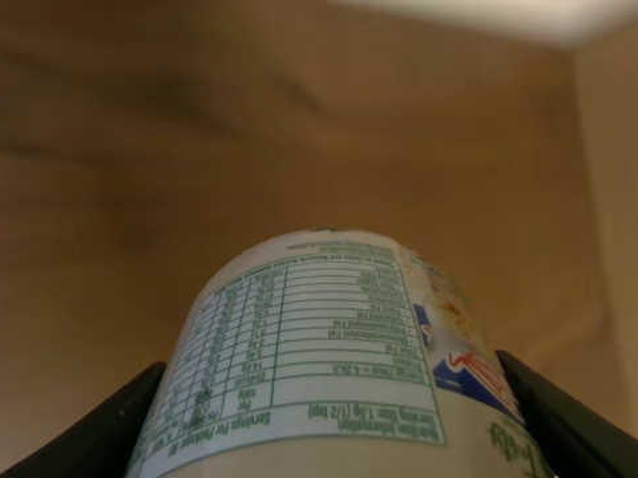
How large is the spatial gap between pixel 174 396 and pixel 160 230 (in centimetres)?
17.5

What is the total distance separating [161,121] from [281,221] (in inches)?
3.53

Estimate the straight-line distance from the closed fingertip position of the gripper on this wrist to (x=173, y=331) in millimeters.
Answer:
158

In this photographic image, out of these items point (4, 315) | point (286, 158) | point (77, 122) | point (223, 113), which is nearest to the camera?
point (4, 315)

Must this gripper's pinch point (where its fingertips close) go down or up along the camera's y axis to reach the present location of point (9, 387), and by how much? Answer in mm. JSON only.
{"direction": "down", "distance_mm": 32}

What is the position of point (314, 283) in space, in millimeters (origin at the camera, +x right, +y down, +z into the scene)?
(-1, 8, 76)

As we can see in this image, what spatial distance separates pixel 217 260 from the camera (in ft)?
0.815

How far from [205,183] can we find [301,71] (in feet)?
0.347

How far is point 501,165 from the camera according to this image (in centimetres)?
40.3

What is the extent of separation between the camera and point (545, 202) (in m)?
0.439

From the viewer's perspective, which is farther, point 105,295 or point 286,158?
point 286,158

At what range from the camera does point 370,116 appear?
319 millimetres

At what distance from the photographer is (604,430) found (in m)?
0.061

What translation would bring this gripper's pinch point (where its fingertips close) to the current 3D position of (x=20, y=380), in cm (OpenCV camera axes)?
(-13.5, 2.9, 9.9)

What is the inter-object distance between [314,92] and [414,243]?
0.135 meters

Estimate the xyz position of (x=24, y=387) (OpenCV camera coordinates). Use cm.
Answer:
(-13.3, 6.7, 19.4)

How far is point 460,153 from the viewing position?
1.221 ft

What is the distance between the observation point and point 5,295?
19.3cm

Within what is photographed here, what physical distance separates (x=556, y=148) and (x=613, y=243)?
0.440 ft

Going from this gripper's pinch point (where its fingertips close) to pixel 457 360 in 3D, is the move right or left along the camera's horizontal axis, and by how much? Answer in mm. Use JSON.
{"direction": "right", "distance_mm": 21}

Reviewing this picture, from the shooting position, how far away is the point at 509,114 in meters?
0.416

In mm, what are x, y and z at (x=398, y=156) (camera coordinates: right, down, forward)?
(61, -64, 331)

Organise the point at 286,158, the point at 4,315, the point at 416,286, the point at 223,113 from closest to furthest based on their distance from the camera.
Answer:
the point at 416,286
the point at 4,315
the point at 223,113
the point at 286,158

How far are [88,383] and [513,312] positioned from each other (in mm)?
346

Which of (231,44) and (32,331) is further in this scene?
(231,44)

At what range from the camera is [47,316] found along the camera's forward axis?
201 mm

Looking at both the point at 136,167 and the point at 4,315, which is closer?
the point at 4,315
